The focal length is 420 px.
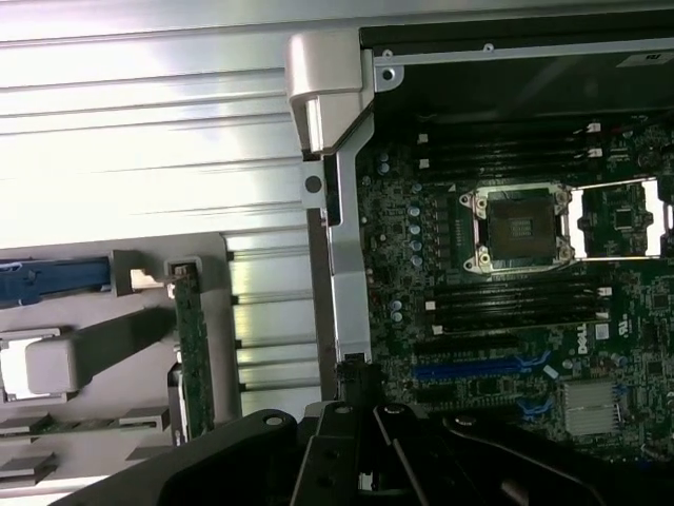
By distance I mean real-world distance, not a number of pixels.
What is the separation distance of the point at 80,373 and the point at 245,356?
6.17 inches

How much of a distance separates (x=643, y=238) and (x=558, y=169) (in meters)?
0.085

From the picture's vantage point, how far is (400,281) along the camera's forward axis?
1.158ft

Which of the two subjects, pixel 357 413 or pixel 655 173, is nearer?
pixel 357 413

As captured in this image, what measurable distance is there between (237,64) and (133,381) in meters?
0.294

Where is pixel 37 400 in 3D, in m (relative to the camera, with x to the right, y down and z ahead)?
(-0.256, 0.121, 0.351)

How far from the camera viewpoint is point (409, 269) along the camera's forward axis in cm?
35.3

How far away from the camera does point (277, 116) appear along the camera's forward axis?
36.3cm

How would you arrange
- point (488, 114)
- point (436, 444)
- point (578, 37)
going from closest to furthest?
point (436, 444) → point (578, 37) → point (488, 114)

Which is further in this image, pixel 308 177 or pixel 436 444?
pixel 308 177

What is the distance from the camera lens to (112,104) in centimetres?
36.3

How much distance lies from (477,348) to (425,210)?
0.414ft

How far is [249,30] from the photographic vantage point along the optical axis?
1.179ft

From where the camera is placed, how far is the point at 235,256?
0.369 metres

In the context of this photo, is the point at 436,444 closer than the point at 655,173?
Yes

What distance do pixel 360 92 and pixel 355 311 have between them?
10.7cm

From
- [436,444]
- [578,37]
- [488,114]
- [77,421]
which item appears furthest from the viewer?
[77,421]

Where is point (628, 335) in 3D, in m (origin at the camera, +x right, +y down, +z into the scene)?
(0.256, 0.068, 0.358)

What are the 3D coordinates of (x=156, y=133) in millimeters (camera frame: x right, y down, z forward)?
(-159, -110, 364)

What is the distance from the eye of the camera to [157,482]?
0.249 feet

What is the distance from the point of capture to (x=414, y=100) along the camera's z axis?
291mm

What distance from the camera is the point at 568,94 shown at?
30.0cm

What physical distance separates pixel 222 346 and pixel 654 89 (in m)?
0.395
